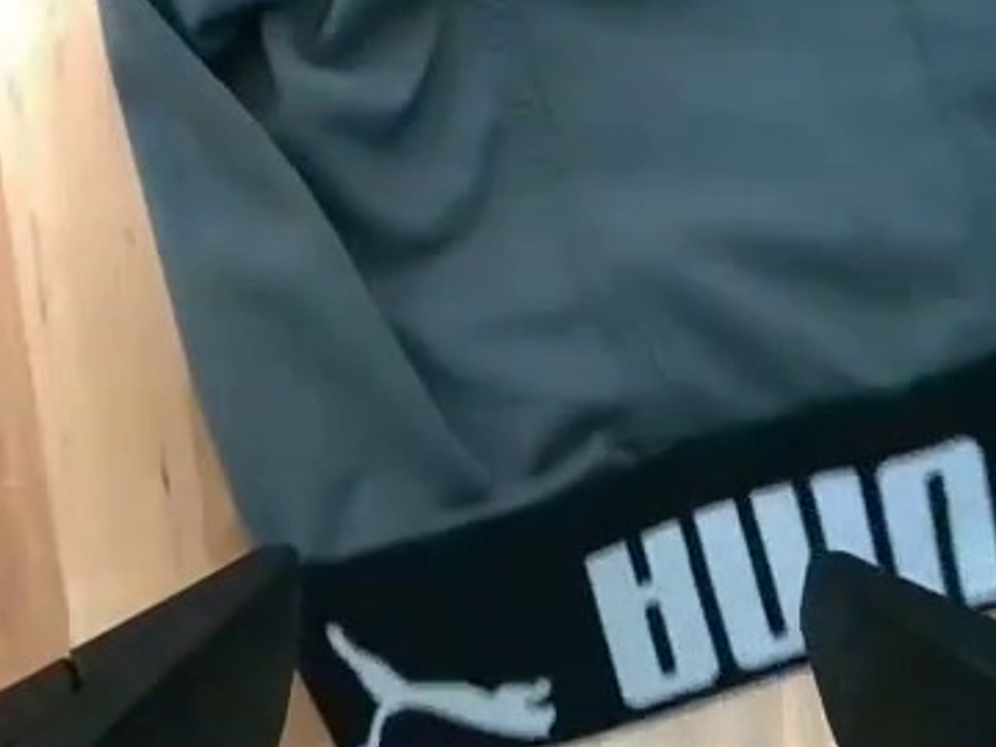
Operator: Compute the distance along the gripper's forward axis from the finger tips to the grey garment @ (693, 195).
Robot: Close to 5.2 cm.
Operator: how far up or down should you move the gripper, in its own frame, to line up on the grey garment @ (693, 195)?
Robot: The gripper should go 4.5 cm up.
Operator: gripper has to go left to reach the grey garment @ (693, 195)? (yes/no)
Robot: No
